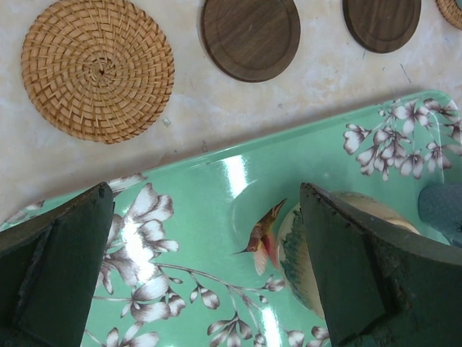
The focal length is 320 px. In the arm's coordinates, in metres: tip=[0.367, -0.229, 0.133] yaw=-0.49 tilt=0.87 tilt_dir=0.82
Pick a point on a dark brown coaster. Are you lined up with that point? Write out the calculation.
Dark brown coaster: pixel (250, 23)
Going straight down, the gripper lands at: (169, 171)
Offset right in the image ~ 0.068 m
Offset up in the image ~ 0.120 m
Image right, in the arm's axes = (cos(yaw), sin(yaw)) = (cos(-0.49), sin(-0.49)) = (0.882, -0.471)
Image up, in the arm's axes = (-sin(yaw), cos(yaw)) = (0.471, 0.882)
Move = offset right * image right + offset up * image up = 0.068 * (0.882, -0.471) + 0.120 * (0.471, 0.882) = (0.116, 0.074) m
New position = tip + move = (0.367, -0.229) + (0.116, 0.074) = (0.483, -0.155) m
Length of the move = sqrt(0.116**2 + 0.074**2) = 0.138 m
Lined up (within 0.02 m)? 0.138 >= 0.02, so no
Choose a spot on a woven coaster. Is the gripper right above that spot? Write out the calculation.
Woven coaster: pixel (99, 68)
Going straight down, the gripper lands at: (169, 171)
Offset right in the image ~ -0.051 m
Offset up in the image ~ 0.077 m
Image right, in the arm's axes = (cos(yaw), sin(yaw)) = (cos(-0.49), sin(-0.49)) = (0.882, -0.471)
Image up, in the arm's axes = (-sin(yaw), cos(yaw)) = (0.471, 0.882)
Move = offset right * image right + offset up * image up = -0.051 * (0.882, -0.471) + 0.077 * (0.471, 0.882) = (-0.009, 0.092) m
New position = tip + move = (0.367, -0.229) + (-0.009, 0.092) = (0.358, -0.137) m
Length of the move = sqrt((-0.009)**2 + 0.092**2) = 0.092 m
Lined up (within 0.02 m)? 0.092 >= 0.02, so no
